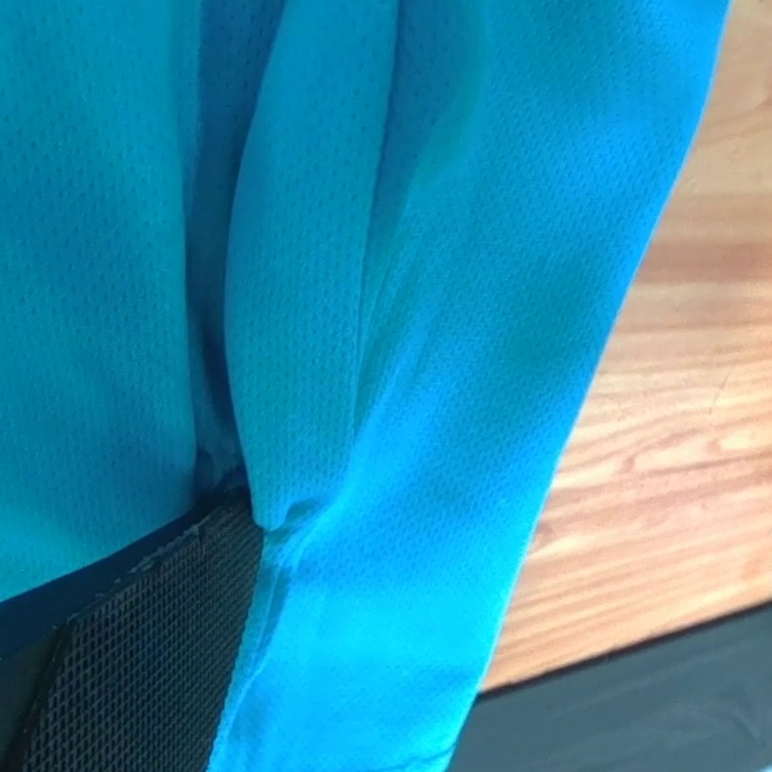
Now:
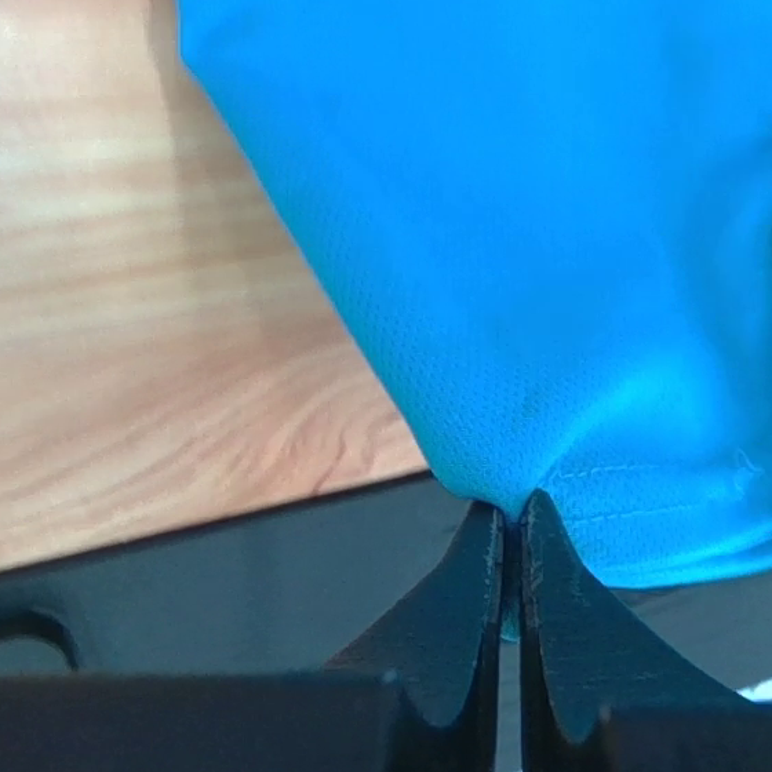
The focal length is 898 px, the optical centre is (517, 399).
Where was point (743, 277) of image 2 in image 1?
out of view
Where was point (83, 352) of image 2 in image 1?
out of view
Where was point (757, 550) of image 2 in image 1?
out of view
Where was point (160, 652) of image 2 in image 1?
out of view
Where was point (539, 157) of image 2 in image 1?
out of view
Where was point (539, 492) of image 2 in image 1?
moved
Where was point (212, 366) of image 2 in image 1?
out of view
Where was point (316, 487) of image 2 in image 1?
out of view
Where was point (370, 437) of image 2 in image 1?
out of view
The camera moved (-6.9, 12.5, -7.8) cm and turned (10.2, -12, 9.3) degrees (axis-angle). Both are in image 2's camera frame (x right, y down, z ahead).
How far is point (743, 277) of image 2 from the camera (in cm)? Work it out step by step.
Same point in image 1: out of view, so can't triangulate
Estimated depth ≈ 21.9 cm
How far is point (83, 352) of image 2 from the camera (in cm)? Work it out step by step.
Same point in image 1: out of view, so can't triangulate
Estimated depth ≈ 19.2 cm
